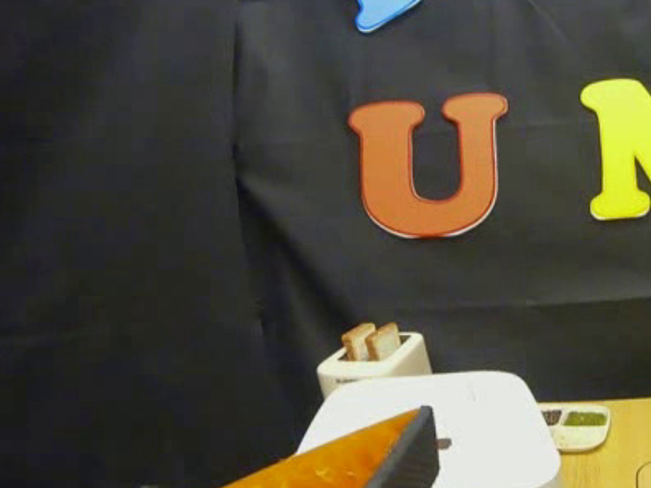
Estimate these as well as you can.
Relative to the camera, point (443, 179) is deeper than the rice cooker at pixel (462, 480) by 23.5 inches.
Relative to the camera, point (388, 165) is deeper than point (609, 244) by 7.0 inches.
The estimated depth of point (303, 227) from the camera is 42.5 inches.
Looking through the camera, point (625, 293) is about 31.8 inches away.
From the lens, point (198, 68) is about 40.7 inches away.
